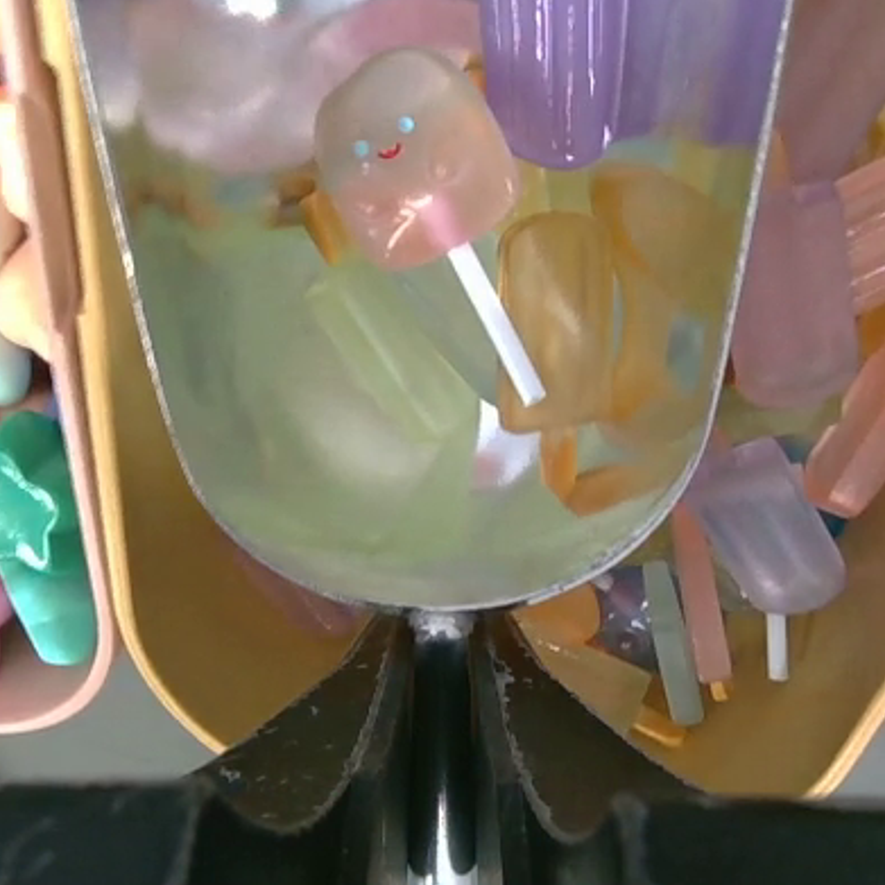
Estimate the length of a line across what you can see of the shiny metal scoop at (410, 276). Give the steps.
Actual span ≈ 5.9 cm
Edges: (130, 276), (739, 276)
Span in pixels = 739 - 130 = 609 px
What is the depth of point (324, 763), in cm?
7.9
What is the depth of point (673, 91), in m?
0.083
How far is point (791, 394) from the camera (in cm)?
10.8
